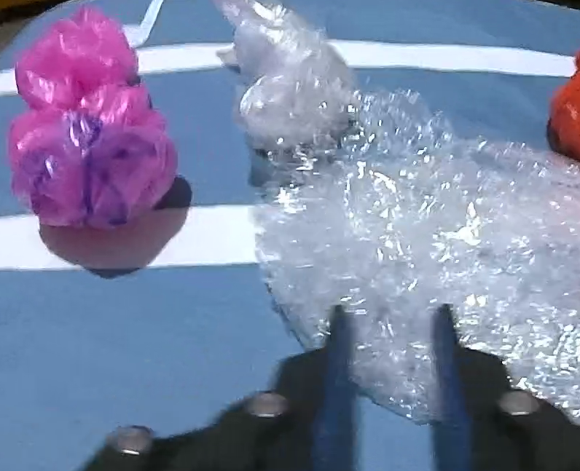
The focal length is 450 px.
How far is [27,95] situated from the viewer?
0.159 metres

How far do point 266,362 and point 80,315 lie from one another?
0.241 feet

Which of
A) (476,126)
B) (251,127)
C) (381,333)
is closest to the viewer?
(381,333)

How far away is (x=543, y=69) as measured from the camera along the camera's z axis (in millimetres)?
250

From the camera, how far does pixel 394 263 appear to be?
137mm

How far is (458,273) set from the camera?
13.2 centimetres

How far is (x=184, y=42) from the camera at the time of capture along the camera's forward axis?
0.864 ft

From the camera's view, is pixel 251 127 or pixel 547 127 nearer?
pixel 251 127

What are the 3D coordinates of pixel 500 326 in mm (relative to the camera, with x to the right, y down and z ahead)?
(62, 28, 122)

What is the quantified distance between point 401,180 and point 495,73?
0.497ft

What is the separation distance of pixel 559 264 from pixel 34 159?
183 millimetres

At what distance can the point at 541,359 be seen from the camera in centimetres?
11.5

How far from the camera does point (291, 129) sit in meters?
0.167

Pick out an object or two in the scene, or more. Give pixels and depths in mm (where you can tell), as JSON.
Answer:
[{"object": "knotted clear bag", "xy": [285, 79]}, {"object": "blue-and-white striped cloth", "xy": [30, 361], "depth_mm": 143}]

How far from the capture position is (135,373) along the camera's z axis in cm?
14.2

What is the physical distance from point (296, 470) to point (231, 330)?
9.0 cm

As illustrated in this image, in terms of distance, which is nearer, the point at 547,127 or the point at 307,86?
the point at 307,86

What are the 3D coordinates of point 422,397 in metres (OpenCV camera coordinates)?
(0.039, 0.050, 0.126)
